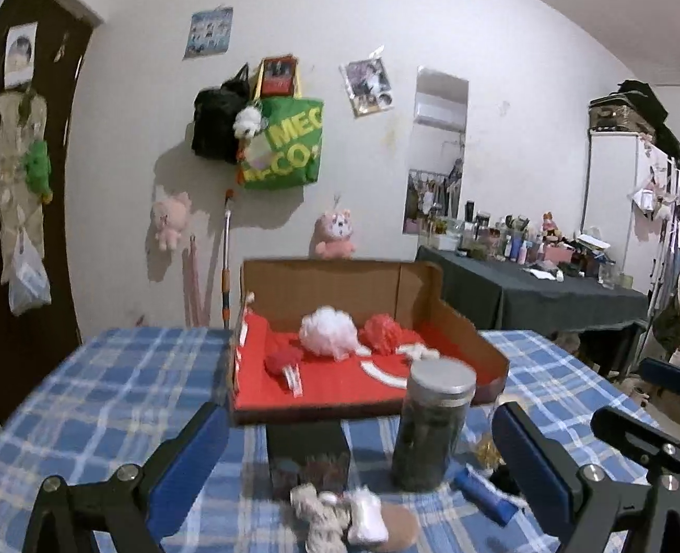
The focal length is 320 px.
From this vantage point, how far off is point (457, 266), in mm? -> 1196 mm from the camera.
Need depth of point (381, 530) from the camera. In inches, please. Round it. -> About 7 in.
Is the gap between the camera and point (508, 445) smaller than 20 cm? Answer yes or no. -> yes
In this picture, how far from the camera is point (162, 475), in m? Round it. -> Roughly 0.06 m.
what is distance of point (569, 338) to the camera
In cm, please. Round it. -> It's about 124 cm away.
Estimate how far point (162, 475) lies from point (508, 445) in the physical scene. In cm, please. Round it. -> 10 cm
